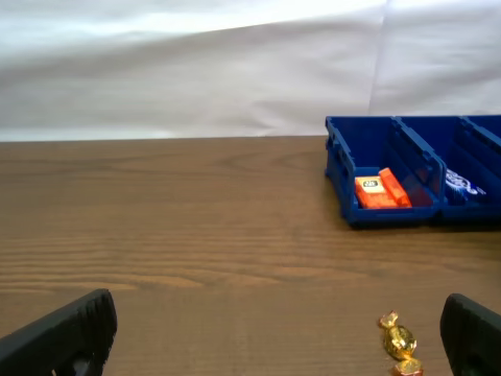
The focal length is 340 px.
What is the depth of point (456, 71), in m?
0.56
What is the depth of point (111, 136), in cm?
62.0
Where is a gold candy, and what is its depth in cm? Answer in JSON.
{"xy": [400, 343], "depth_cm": 25.8}
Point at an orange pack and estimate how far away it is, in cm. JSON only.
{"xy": [390, 183], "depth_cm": 40.2}
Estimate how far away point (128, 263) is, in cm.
34.5
